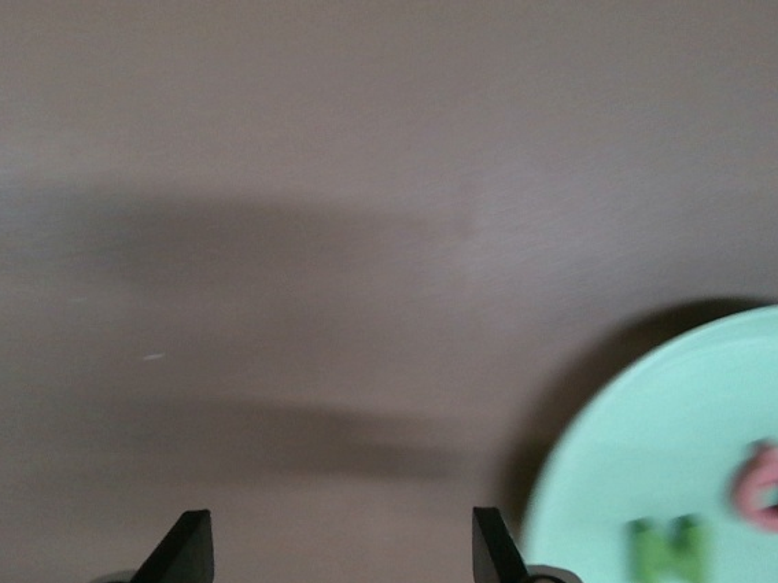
How far must you still advance to be level with the pale green round shallow plate @ column 657, row 446, in centimetres?
Approx. 5.6 cm.
Give me the in-plane correction for aiming the gripper at the pale green round shallow plate @ column 657, row 446. [centimetres]
Go 12.9 cm to the right and 0.5 cm up.
